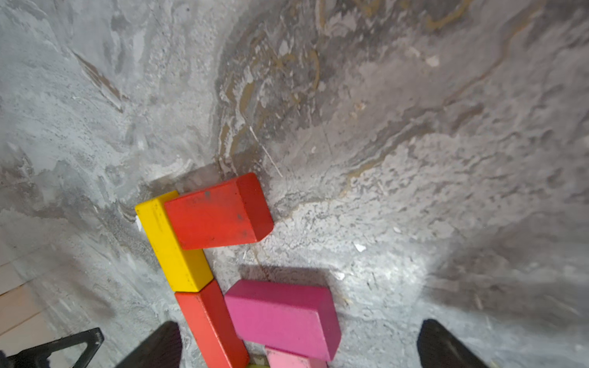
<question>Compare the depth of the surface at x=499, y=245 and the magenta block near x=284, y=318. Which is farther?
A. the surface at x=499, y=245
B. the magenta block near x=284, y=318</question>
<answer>B. the magenta block near x=284, y=318</answer>
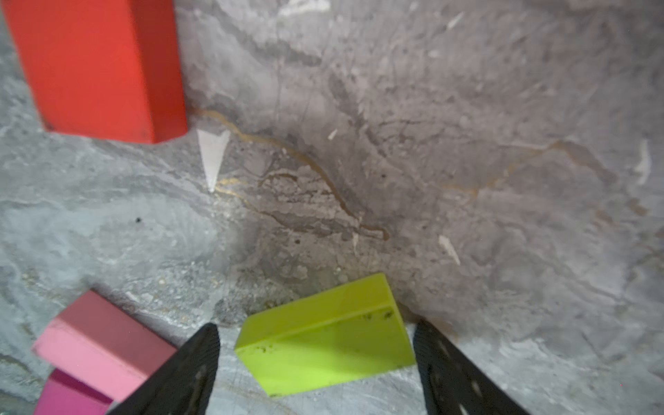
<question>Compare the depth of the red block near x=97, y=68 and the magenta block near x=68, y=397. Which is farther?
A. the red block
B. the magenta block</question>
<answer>B. the magenta block</answer>
